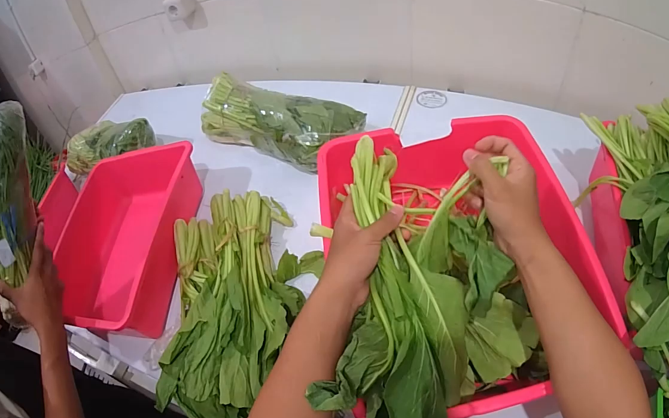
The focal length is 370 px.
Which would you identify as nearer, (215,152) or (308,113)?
(308,113)

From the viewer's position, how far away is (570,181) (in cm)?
65.3

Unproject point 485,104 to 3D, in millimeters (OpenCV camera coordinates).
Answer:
(371, -277, 858)

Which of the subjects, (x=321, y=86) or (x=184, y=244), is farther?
(x=321, y=86)

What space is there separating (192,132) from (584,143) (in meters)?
1.011

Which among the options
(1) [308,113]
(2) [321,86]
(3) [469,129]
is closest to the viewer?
(3) [469,129]

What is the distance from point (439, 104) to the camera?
85.7 cm

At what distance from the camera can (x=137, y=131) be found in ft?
2.598

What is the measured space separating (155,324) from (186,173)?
0.290 m

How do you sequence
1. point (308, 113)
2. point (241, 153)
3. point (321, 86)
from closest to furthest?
point (308, 113) < point (241, 153) < point (321, 86)

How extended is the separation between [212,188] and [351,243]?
0.496 meters

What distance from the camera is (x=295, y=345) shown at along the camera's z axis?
13.62 inches

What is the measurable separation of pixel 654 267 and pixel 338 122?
591mm

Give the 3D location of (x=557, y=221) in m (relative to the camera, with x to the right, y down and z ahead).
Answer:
(0.313, 0.009, 0.455)

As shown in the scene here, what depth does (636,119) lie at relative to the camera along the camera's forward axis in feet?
1.667

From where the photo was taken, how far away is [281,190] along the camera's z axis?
759 mm

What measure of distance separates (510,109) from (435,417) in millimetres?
786

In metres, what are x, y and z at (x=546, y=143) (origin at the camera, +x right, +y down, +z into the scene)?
(0.477, -0.168, 0.740)

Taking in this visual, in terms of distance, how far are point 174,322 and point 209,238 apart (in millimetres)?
174

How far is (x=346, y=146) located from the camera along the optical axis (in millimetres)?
585

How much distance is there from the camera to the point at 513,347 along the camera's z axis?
0.403 m

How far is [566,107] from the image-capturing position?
2.742ft
